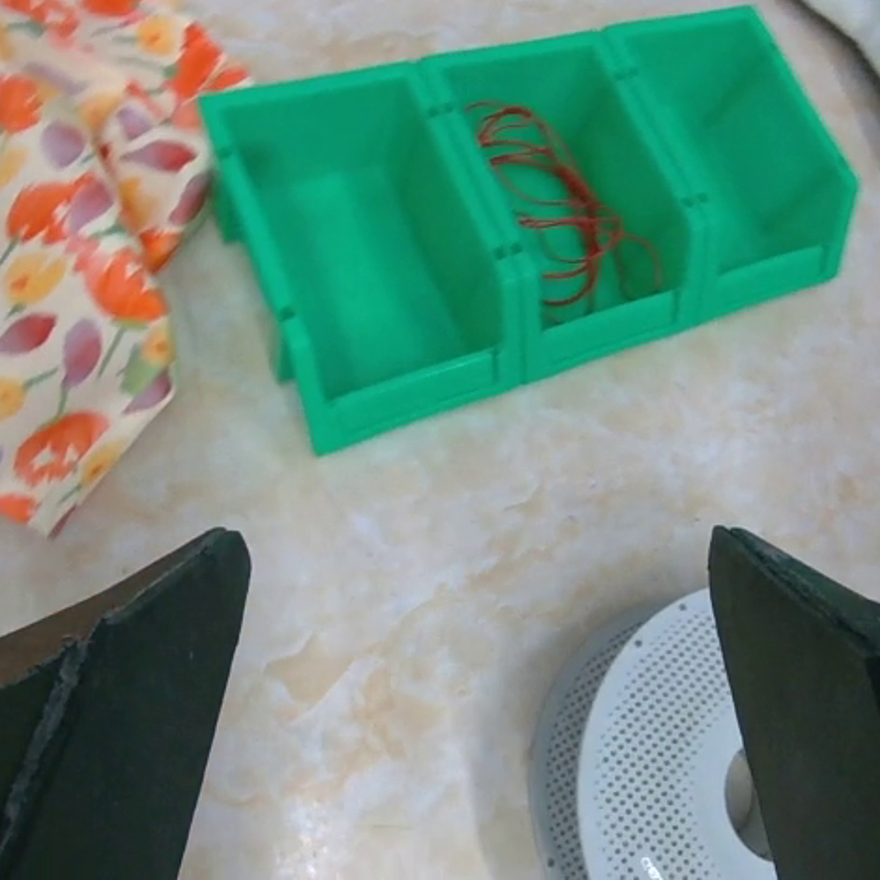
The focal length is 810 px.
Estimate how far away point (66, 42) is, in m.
0.439
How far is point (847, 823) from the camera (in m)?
0.092
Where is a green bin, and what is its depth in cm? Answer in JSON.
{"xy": [402, 404], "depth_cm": 41.9}
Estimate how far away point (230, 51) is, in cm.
50.3
